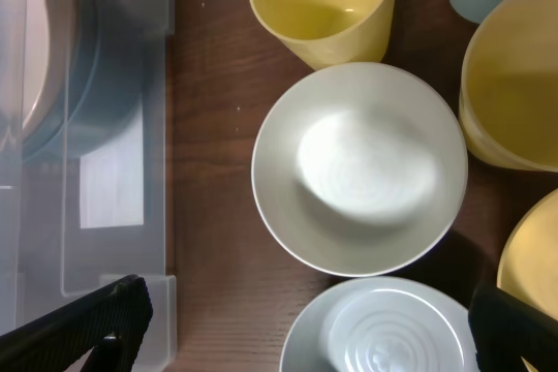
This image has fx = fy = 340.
The real-world distance between the yellow cup at x=315, y=27 and the white bowl at x=360, y=172 is approximately 11 centimeters.
For the white bowl at x=360, y=172, the width is 12 centimeters.
The yellow cup at x=315, y=27 has a depth from the camera of 23 centimeters.
